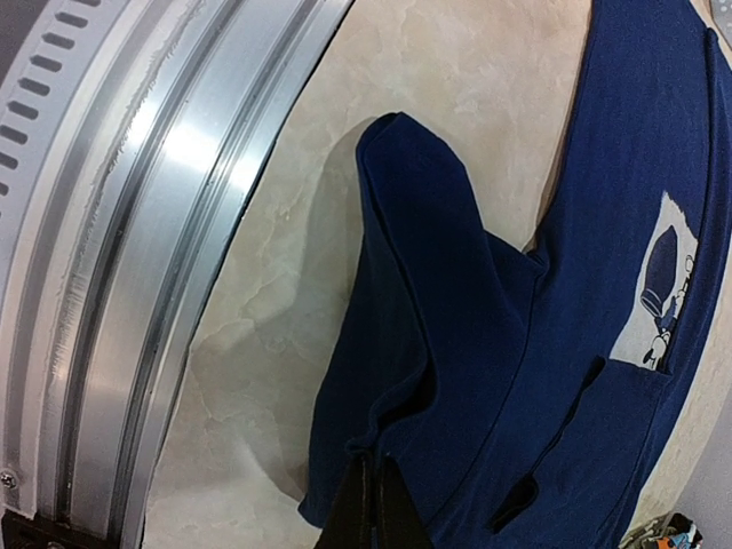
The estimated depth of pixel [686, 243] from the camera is 27.2 centimeters.
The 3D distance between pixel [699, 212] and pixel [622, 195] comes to 15.2 centimeters.
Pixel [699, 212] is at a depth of 27.7 centimeters.
